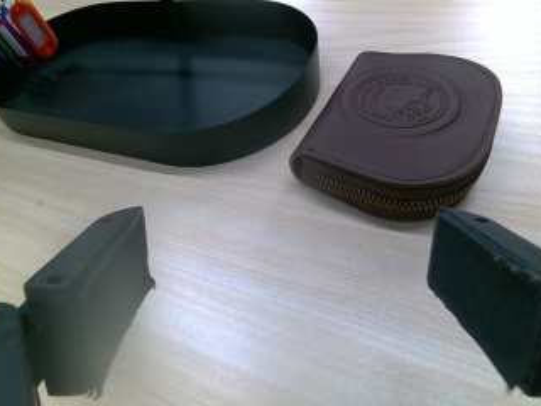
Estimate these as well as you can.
The depth at the brown zip pouch is 17.7 cm.
The breadth of the brown zip pouch is about 8.4 cm.
